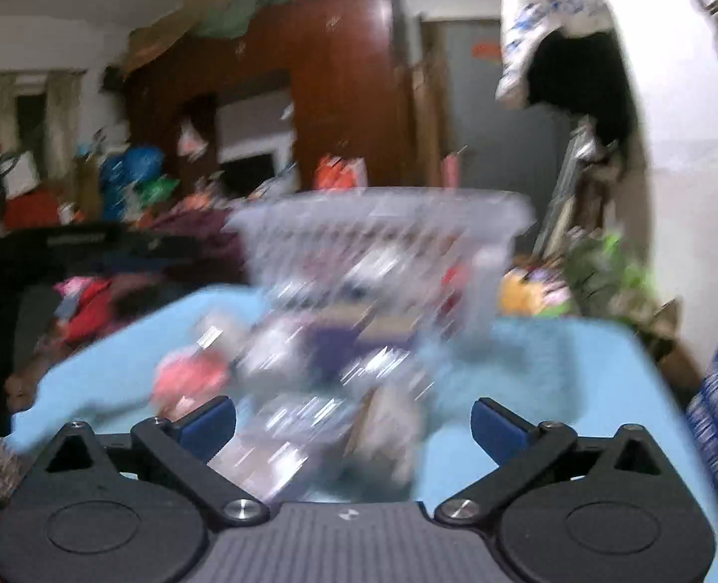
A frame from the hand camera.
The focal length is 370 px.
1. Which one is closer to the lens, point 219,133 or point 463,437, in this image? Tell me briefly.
Point 463,437, by the look of it.
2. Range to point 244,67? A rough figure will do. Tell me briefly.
Point 244,67 sits about 2.4m away.
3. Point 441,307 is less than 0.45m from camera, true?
yep
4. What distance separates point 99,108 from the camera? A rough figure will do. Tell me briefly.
I'd say 2.9m.
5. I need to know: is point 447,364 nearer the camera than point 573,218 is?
yep
